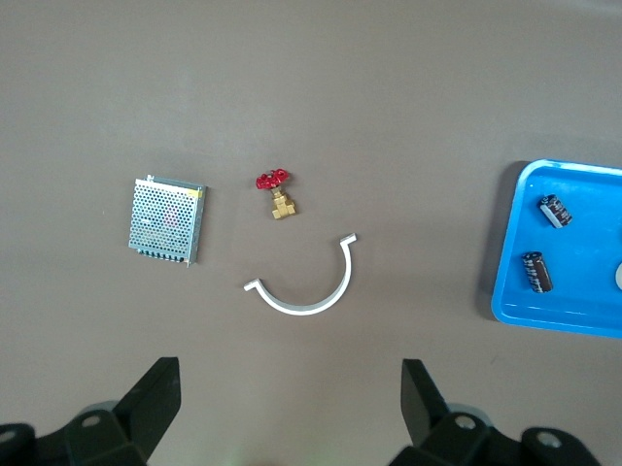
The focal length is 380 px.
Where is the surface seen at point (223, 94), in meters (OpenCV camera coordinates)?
(-0.142, -0.222, 0.585)

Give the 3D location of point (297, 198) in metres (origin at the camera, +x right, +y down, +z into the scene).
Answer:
(-0.026, -0.062, 0.609)

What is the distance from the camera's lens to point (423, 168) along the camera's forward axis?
595 mm

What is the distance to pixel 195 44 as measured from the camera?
0.57 meters

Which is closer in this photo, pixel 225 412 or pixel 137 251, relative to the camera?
pixel 137 251

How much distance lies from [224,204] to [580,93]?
1.900 ft

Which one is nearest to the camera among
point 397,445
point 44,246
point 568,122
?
point 568,122

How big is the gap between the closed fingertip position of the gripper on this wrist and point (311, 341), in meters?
0.50

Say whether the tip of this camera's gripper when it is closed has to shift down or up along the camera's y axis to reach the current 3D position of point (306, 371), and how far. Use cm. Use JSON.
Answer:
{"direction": "down", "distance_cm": 17.3}

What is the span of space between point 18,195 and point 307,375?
0.57 m

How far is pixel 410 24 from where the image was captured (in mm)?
560

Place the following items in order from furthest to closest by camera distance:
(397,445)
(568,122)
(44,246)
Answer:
(397,445), (44,246), (568,122)

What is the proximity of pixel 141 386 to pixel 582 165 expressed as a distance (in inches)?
25.78

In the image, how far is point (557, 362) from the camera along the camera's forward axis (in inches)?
25.33

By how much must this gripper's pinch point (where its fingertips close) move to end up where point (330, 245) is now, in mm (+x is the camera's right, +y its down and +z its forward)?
(38, -49, 456)

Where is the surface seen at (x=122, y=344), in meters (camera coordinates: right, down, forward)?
(-0.337, 0.189, 0.660)

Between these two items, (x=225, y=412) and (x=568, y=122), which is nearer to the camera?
(x=568, y=122)

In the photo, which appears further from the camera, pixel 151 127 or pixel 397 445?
pixel 397 445

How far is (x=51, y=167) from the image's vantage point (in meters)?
0.61

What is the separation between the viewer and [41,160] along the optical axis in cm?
61.1

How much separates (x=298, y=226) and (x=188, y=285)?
21.5 cm

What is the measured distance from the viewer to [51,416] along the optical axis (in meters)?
0.69

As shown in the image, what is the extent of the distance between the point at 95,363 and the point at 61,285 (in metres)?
0.15

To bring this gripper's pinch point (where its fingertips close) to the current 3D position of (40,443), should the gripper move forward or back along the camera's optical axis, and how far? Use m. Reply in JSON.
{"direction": "back", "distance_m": 0.059}

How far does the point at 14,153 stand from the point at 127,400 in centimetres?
68.0

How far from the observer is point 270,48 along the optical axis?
1.875ft

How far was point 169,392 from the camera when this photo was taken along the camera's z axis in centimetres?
14.2
